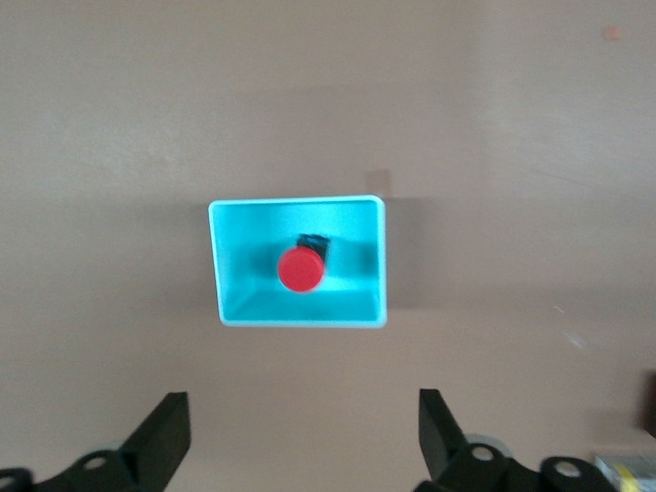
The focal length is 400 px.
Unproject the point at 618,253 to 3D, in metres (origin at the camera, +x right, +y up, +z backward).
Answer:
(0.269, -0.003, -0.369)

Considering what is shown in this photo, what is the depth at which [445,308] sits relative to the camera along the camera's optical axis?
39.8cm

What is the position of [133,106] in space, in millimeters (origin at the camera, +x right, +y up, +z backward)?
(-197, 144, -393)

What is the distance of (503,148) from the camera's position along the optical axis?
0.362 m

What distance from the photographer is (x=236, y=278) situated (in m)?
0.381

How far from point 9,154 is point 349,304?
0.392m

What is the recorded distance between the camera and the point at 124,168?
16.02 inches

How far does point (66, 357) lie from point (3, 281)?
0.111 metres

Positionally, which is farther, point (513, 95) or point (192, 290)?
point (192, 290)

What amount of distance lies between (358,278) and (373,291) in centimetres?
2.0

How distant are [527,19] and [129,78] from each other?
1.220 feet

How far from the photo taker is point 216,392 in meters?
0.447

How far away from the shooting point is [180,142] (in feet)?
1.296

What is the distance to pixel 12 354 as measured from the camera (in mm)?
468

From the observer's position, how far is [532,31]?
1.116ft

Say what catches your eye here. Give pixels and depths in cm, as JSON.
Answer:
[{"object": "box", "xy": [297, 211], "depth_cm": 39.5}, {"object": "red cap", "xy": [301, 270], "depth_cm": 32.6}]

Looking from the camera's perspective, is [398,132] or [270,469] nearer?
[398,132]

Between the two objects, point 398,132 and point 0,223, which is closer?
point 398,132
